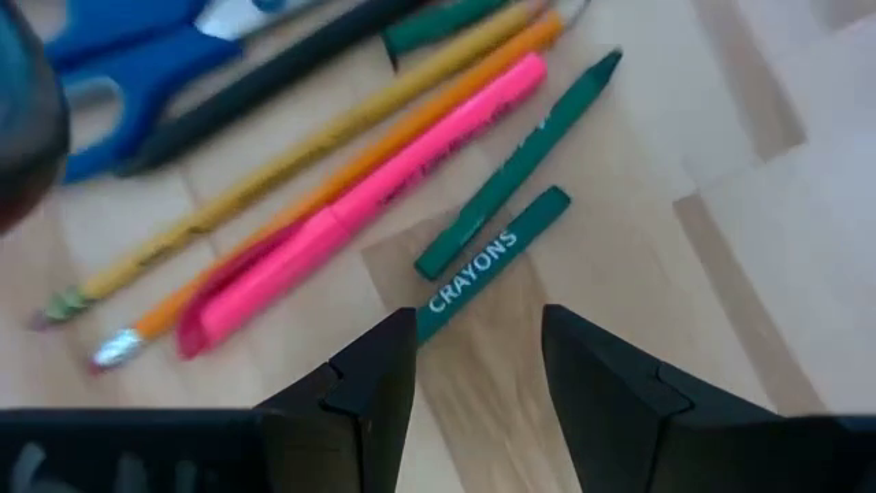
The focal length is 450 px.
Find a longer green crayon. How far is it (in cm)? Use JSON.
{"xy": [518, 162], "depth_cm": 12.9}
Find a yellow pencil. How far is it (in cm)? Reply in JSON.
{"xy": [296, 156], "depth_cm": 13.6}
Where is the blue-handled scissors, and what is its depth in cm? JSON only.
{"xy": [130, 82], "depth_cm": 13.7}
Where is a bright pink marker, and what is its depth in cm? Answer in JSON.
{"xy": [364, 206], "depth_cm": 13.0}
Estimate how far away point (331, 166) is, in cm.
13.9
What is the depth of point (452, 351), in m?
0.132
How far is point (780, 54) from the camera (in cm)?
13.0
